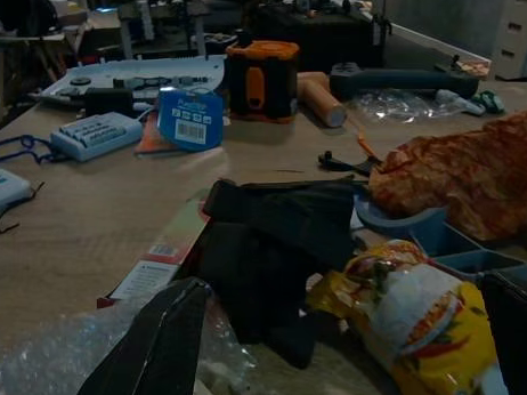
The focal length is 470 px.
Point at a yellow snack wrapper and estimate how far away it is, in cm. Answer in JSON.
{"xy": [421, 320], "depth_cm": 24.3}
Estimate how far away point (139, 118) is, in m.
0.564
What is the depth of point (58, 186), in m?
0.450
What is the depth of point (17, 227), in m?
0.389
